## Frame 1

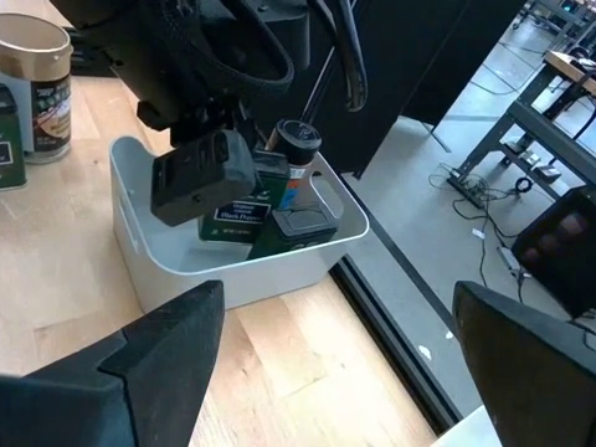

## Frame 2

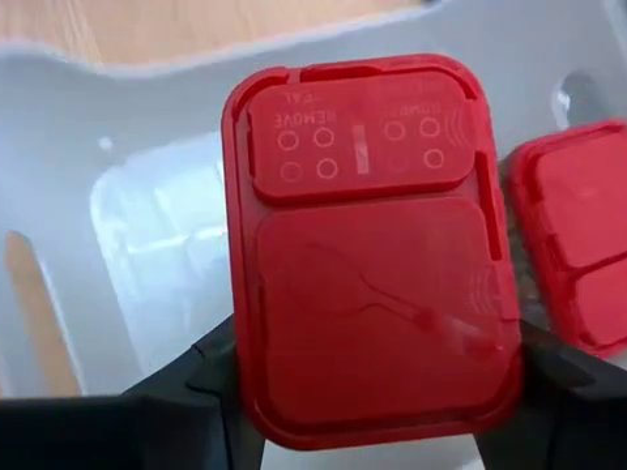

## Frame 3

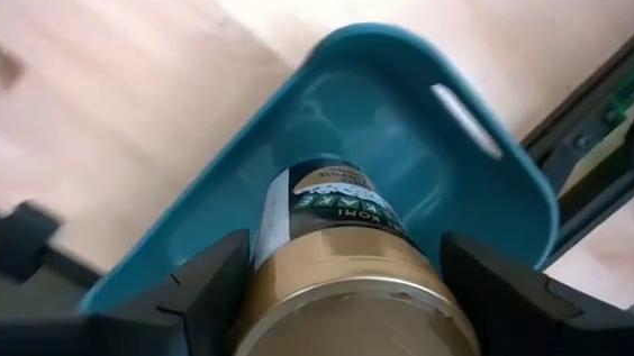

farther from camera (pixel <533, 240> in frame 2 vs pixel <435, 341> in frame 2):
pixel <533, 240> in frame 2
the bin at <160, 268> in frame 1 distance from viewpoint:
0.25 m
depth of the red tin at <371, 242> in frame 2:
0.07 m
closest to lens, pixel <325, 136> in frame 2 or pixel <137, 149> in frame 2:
pixel <325, 136> in frame 2
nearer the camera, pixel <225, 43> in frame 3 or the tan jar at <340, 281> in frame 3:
the tan jar at <340, 281> in frame 3
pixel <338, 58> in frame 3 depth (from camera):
0.20 m
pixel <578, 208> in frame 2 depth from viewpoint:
0.12 m
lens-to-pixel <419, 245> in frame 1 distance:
1.92 m
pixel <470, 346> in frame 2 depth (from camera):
0.07 m
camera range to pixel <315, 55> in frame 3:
0.15 m
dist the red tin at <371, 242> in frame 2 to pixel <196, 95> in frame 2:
0.14 m
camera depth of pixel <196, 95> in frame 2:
0.18 m
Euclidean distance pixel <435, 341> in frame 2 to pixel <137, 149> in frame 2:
0.15 m
